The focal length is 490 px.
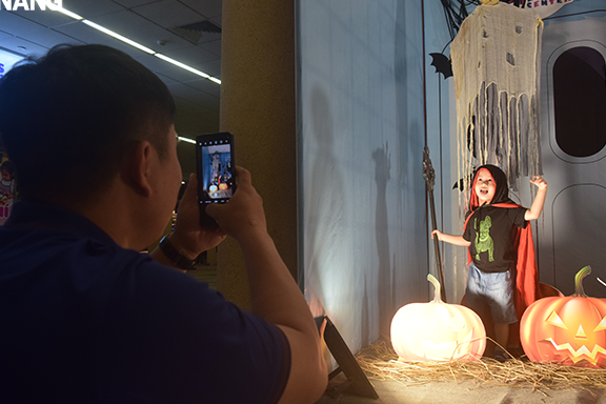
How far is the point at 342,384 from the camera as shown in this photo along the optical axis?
2078mm

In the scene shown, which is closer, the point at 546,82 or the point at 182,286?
the point at 182,286

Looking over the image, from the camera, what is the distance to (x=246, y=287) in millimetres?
2137

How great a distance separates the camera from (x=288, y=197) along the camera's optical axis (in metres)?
2.15

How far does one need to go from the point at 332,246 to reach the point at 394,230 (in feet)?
3.52

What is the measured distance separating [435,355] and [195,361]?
2277 millimetres

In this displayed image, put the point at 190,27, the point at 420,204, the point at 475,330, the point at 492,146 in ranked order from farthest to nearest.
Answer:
the point at 190,27
the point at 420,204
the point at 492,146
the point at 475,330

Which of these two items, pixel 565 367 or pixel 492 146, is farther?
pixel 492 146

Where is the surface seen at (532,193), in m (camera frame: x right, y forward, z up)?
(1.68, 3.60, 0.07)

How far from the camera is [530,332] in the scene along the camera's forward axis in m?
2.55

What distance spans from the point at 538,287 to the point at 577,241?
902 millimetres

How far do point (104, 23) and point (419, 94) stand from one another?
13.2 ft

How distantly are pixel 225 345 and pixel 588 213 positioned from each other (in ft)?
12.6

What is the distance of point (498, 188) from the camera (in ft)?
9.68

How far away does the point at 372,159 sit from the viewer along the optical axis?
116 inches

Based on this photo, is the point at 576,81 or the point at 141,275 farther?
the point at 576,81

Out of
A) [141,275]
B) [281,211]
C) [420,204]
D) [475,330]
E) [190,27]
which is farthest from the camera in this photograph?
[190,27]

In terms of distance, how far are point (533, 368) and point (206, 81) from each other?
6817 mm

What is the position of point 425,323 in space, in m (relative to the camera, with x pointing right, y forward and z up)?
(0.63, 2.51, -0.62)

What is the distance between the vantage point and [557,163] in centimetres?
373

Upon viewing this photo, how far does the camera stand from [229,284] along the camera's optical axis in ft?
7.23

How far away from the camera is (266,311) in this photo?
57 centimetres

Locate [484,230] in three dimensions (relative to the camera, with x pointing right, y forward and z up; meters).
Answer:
(1.09, 2.95, -0.17)
